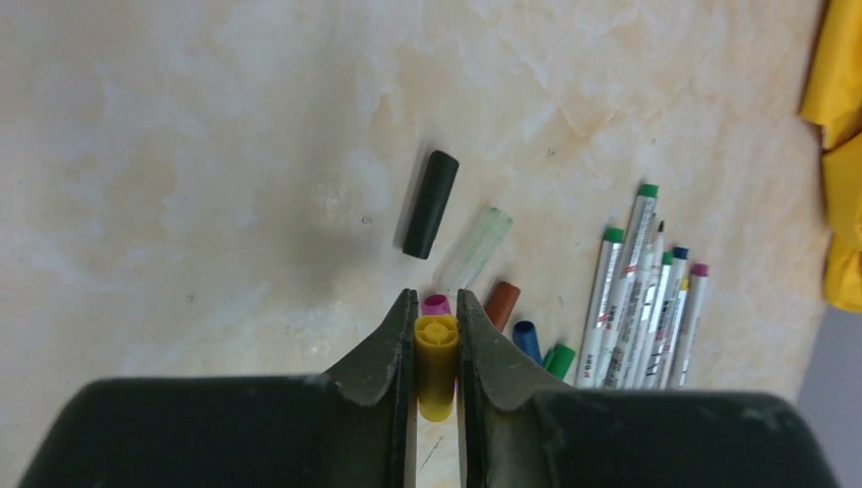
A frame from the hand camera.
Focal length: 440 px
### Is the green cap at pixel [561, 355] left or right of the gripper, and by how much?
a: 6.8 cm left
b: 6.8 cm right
b

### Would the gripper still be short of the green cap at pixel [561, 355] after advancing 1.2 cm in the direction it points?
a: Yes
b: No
a

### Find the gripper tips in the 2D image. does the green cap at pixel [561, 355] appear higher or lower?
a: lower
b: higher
a

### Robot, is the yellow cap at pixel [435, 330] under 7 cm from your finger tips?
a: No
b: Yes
b

